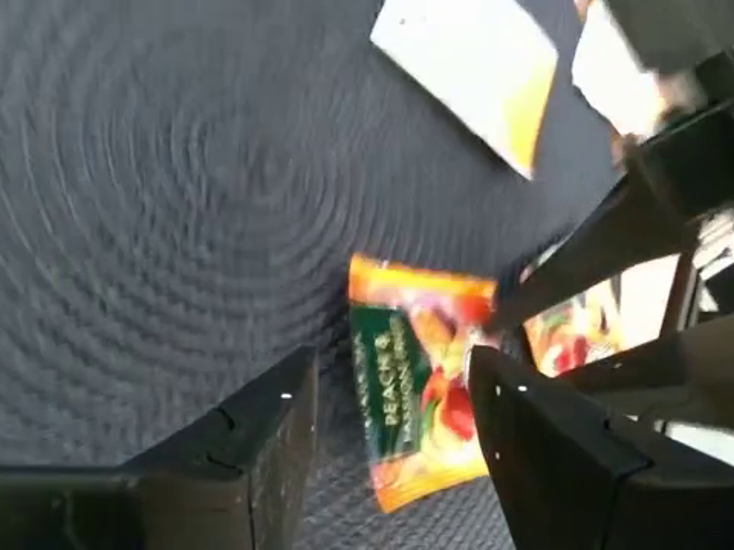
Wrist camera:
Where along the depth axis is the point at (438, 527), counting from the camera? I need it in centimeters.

about 16.9 centimeters

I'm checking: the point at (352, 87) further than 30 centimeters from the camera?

no

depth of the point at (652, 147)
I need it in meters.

about 0.140 meters

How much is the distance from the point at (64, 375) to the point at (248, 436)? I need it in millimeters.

about 63 millimeters

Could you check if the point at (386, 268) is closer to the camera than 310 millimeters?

yes

